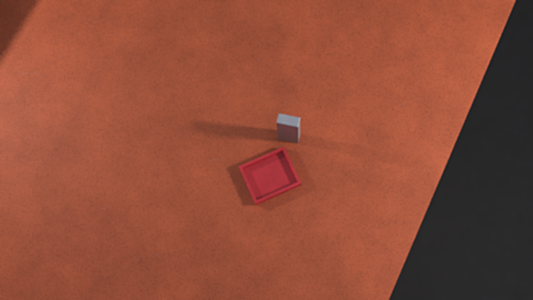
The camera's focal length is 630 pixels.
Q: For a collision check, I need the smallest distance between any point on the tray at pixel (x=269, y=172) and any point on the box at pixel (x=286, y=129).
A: approx. 1.2 cm
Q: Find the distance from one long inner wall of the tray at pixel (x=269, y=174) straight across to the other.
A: approx. 5.2 cm
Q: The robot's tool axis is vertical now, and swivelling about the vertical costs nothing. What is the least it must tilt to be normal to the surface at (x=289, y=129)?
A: approx. 89°
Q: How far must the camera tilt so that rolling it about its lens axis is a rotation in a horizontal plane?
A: approx. 16°
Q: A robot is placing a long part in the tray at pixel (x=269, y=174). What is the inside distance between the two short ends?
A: approx. 6.3 cm
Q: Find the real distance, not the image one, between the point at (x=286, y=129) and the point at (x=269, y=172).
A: approx. 7.7 cm
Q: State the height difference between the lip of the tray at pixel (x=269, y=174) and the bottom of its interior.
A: approx. 0.8 cm
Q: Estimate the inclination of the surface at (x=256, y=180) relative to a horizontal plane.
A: approx. 0°
